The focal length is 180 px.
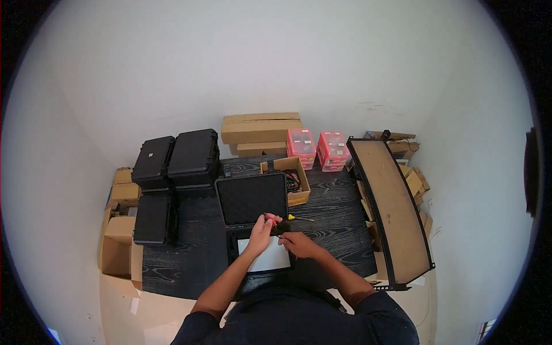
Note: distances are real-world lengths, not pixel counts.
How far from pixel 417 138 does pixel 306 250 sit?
1908 millimetres

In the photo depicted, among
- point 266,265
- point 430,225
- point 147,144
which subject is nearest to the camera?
point 266,265

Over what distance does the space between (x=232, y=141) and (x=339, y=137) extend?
0.741 m

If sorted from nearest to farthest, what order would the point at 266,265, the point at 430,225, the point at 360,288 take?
the point at 360,288 < the point at 266,265 < the point at 430,225

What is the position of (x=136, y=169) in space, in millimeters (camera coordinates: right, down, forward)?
(-699, -13, 738)

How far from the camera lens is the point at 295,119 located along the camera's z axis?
1248 mm

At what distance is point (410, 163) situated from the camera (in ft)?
5.212

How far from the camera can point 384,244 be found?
67.4cm

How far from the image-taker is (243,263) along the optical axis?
452mm

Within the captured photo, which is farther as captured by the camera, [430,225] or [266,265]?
[430,225]

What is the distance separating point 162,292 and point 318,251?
0.781 m

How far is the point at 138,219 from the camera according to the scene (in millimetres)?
680

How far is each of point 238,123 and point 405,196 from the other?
4.019 feet

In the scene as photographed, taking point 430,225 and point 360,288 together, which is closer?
point 360,288

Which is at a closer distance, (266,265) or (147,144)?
(266,265)

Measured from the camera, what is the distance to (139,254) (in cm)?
68.5

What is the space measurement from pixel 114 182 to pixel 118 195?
19.6cm

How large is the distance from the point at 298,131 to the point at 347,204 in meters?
0.506

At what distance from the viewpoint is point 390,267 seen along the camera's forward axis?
59.8 centimetres

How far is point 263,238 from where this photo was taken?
50.1 centimetres

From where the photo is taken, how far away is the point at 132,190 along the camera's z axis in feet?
4.736

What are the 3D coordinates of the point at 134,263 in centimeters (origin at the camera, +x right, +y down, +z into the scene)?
(-73.5, 50.0, 65.8)

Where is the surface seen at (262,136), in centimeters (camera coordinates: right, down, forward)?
(-4.5, -24.7, 119.8)
